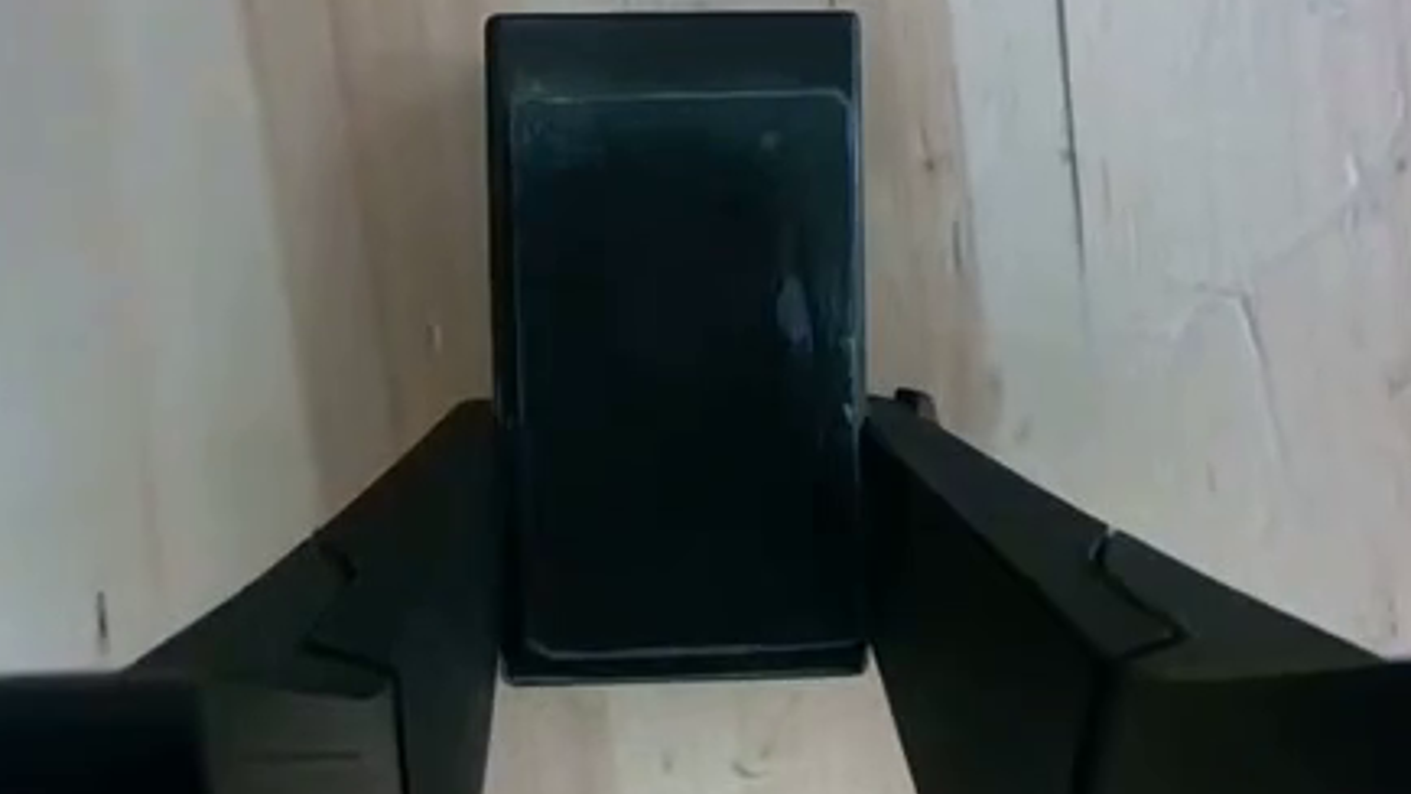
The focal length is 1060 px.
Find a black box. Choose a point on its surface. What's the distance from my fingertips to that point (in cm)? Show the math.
Where the fingertips would meet: at (702, 457), depth: about 10.9 cm
Black box: at (674, 336), depth: about 9.4 cm
Ahead = object depth - fingertip depth = 9.4 - 10.9 = -1.5 cm
Right of the fingertips: about -0.4 cm
Down from the fingertips: about -1.3 cm
Total distance = sqrt(ahead^2 + right^2 + down^2) = sqrt((-1.5)^2 + (-0.4)^2 + (-1.3)^2) = 2.0 cm
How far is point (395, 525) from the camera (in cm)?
7.6
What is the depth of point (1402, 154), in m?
0.11
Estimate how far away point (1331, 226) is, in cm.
10.8
